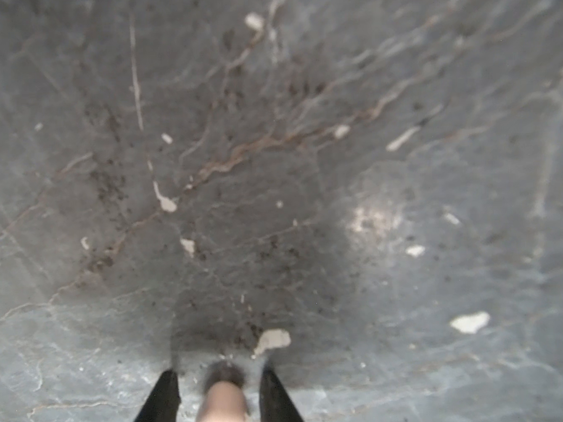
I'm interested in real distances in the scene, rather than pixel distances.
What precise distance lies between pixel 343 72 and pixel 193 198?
4.0 cm

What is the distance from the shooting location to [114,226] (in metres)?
0.07

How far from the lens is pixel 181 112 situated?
0.191ft

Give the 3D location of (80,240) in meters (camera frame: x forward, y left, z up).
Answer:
(0.069, 0.056, -0.008)

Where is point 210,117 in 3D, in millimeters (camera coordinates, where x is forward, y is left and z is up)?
(59, 15, 19)

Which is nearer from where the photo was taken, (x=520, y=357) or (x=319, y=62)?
(x=319, y=62)

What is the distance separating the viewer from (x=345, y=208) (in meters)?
0.07

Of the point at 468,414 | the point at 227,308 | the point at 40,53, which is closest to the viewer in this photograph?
the point at 40,53

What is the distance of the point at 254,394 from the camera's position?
0.10m

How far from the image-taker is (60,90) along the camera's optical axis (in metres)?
0.05

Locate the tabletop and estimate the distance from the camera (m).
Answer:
(7, 233), 0.067 m

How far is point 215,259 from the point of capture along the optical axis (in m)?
0.07

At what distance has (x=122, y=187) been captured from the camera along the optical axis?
0.210 ft

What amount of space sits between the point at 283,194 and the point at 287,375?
0.06 m

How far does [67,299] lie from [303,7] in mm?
97

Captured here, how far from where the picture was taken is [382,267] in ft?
0.25

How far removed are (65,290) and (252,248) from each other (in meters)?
0.06

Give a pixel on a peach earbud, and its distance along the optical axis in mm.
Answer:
(225, 417), 86 mm

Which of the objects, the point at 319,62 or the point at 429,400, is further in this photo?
the point at 429,400
